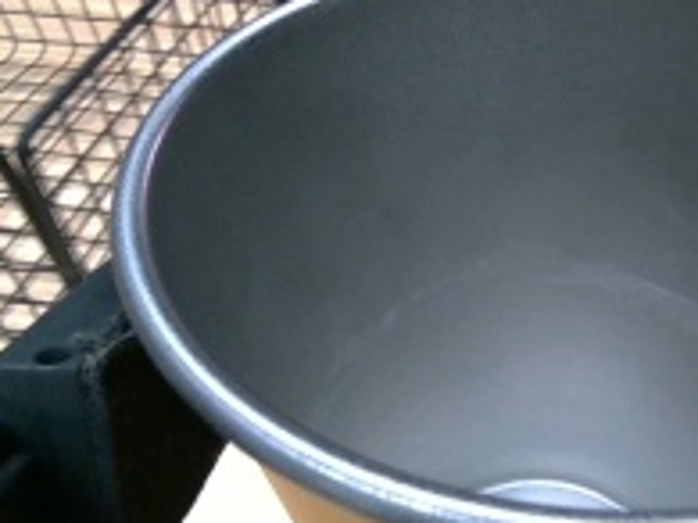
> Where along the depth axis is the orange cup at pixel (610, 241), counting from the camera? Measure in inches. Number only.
4.4
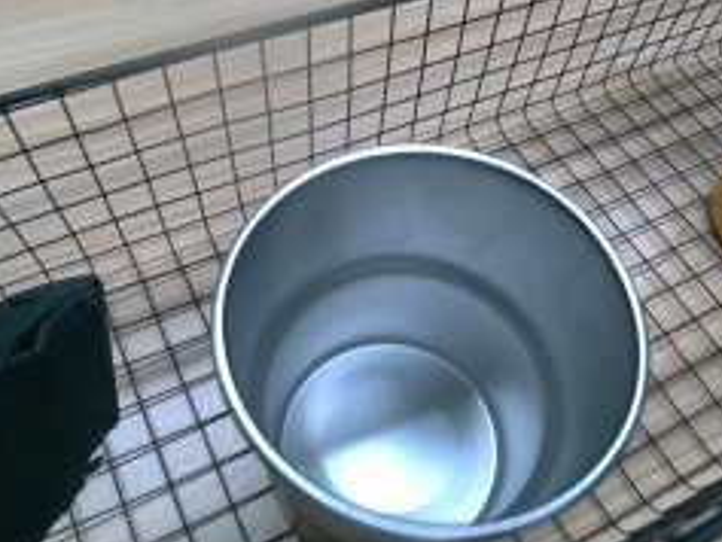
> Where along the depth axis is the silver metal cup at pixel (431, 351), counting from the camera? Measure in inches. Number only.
8.0
